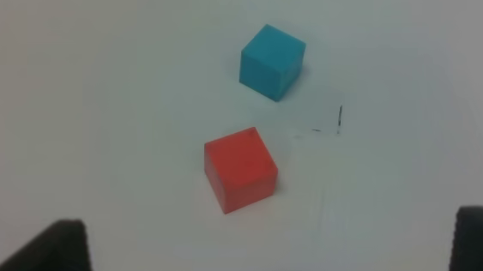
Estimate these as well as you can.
How far in front of the end effector tip, along its axis, is the red block seen at (240, 166)?
A: 44.8 centimeters
B: 10.0 centimeters
C: 21.2 centimeters
C

For this frame, decide whether the end effector is aligned with the light blue cube seen at (273, 57) to within 3 centimeters.
A: Yes
B: No
B

How far forward must the end effector still travel before its fingertips draw even with the light blue cube seen at (273, 57)?
A: 29.9 centimeters
B: 18.9 centimeters
A

